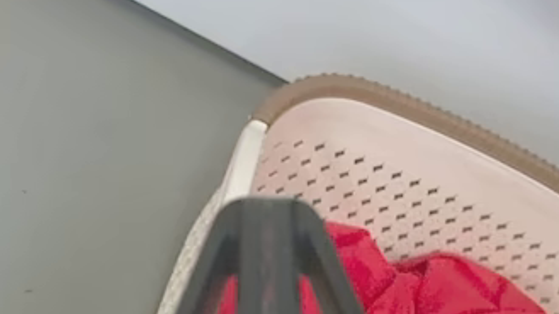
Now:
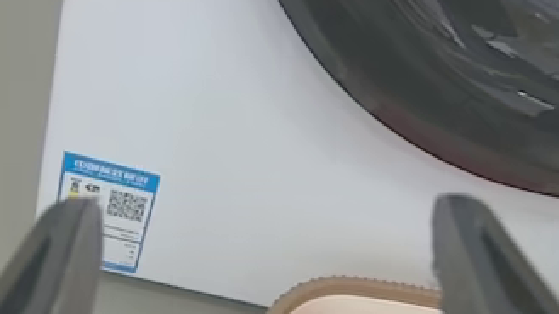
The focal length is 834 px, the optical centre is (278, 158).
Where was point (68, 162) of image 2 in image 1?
out of view
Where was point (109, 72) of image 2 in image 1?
out of view
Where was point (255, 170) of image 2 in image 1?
out of view
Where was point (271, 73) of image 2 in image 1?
out of view
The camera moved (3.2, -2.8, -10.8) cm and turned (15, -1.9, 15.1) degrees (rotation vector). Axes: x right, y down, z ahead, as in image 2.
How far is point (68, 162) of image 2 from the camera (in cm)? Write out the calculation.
In image 1: out of view, so can't triangulate
Depth by eye ≈ 64.4 cm
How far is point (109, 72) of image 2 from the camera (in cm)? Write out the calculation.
In image 1: out of view, so can't triangulate
Depth by eye ≈ 58.4 cm
